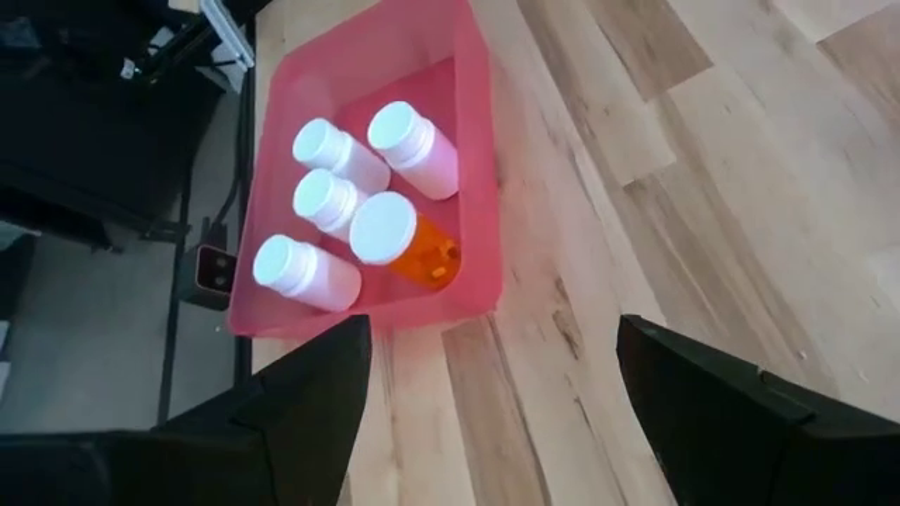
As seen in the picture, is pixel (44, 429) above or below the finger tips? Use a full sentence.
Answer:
Pixel (44, 429) appears below the finger tips in the picture.
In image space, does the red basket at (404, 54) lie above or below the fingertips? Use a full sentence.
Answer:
In the picture, the red basket at (404, 54) is above the fingertips.
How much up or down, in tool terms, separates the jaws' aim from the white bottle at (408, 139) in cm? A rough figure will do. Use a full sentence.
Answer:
In the gripper's frame, the white bottle at (408, 139) sits relative to its pointing line, up or down, at 2 cm up.
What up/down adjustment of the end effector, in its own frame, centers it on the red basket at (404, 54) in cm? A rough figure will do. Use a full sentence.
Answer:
In the gripper frame, the vertical correction needed to align with the red basket is 8 cm up.
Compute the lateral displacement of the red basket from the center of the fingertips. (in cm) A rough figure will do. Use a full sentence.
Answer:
To line the gripper up with the red basket, it needs to move 6 cm left.
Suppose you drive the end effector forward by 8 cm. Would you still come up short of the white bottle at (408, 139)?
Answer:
yes
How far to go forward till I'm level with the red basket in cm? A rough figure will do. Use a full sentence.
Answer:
The along-axis distance from the fingertips to the red basket works out to 34 cm.
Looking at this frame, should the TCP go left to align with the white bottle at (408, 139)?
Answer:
yes
